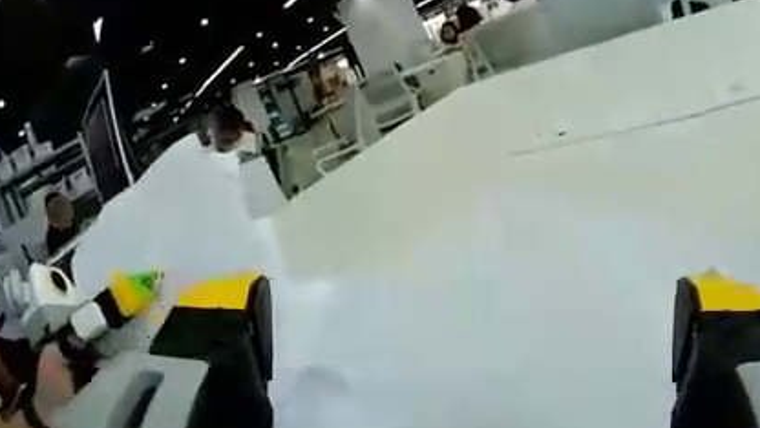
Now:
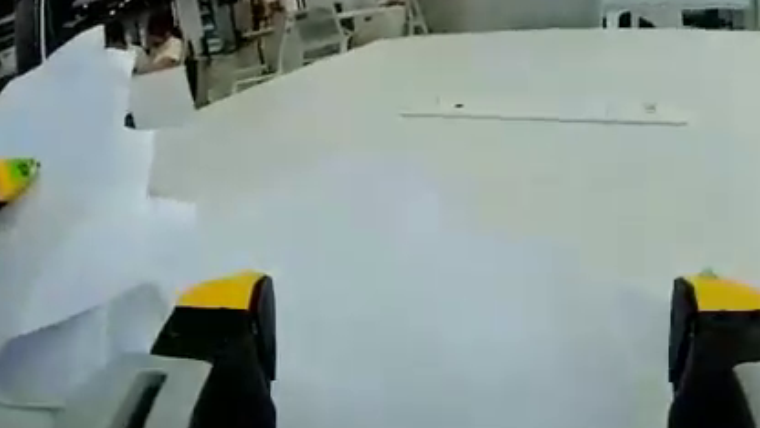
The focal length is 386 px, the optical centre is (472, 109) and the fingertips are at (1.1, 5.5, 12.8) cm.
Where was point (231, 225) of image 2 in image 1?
[377, 295]
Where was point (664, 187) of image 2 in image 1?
out of view
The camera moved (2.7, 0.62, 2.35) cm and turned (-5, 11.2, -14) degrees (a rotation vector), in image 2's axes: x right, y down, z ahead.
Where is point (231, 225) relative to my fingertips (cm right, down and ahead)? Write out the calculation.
In image 1: (377, 295)
Lens distortion: too large to triangulate
Depth by eye: about 23.3 cm
Right of the camera: about -17.7 cm
Down from the camera: about 8.5 cm
Offset = (right, down, depth) - fingertips = (-17.7, 8.5, 23.3) - (1.1, 5.5, 12.8) = (-18.8, 3.0, 10.5) cm
If I closed now, would that point be between the fingertips? no
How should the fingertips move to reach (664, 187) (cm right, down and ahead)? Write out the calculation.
In image 1: out of view, so can't triangulate
Depth by eye: about 22.6 cm
Right of the camera: about 12.5 cm
Down from the camera: about 5.1 cm
Offset = (right, down, depth) - fingertips = (12.5, 5.1, 22.6) - (1.1, 5.5, 12.8) = (11.4, -0.4, 9.8) cm
If I closed now, would that point be between the fingertips? no
